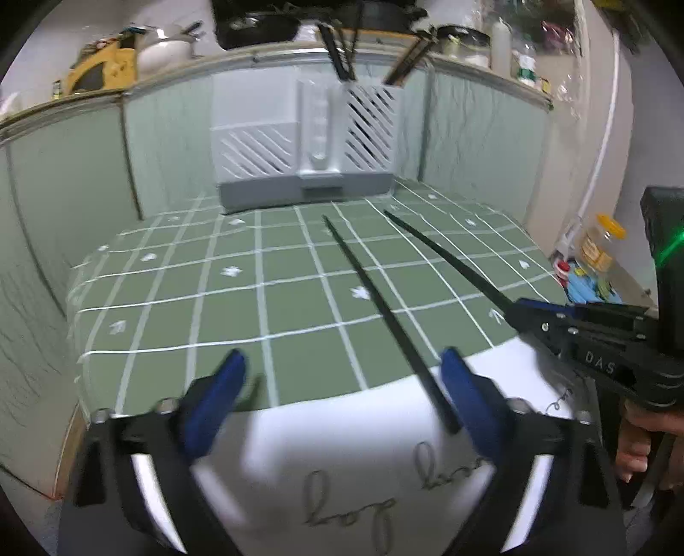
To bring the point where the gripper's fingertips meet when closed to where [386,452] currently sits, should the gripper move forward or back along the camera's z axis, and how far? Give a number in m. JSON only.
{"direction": "back", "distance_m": 0.028}

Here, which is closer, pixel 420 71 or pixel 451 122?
pixel 420 71

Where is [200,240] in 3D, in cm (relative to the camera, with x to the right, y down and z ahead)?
(-15.1, -4.6, 24.9)

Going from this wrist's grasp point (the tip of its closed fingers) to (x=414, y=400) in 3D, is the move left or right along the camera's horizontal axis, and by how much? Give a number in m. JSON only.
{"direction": "right", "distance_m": 0.039}

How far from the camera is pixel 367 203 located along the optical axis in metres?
0.34

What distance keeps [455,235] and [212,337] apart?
10.35 inches

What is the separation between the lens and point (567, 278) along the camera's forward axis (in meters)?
0.48

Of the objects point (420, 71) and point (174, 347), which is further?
point (420, 71)

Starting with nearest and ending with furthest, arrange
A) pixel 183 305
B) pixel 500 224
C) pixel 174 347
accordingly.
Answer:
pixel 174 347, pixel 183 305, pixel 500 224

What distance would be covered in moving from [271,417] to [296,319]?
7.0 centimetres

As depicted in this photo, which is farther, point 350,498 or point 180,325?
point 180,325

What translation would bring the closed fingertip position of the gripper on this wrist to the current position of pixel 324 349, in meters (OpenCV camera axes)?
(-0.010, 0.004, 0.021)

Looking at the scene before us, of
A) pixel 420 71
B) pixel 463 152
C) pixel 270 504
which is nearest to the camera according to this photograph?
pixel 270 504

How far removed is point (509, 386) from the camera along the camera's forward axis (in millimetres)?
128

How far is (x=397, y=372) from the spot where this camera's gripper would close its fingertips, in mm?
36

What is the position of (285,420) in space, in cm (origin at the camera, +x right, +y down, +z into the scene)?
(-2.7, 6.7, 11.4)

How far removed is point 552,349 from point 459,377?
104 millimetres

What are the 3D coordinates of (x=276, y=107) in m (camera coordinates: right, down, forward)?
(-0.077, -0.208, 0.254)

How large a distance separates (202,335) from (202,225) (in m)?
0.18

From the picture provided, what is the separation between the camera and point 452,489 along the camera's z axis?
83mm

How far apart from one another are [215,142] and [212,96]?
0.07 meters

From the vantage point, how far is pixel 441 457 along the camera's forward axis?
0.10 meters

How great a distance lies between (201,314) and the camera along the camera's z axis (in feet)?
0.55

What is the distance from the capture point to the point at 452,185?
26.53 inches

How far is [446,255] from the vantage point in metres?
0.24

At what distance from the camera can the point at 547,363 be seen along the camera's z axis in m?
0.14

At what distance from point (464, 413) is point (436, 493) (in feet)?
0.15
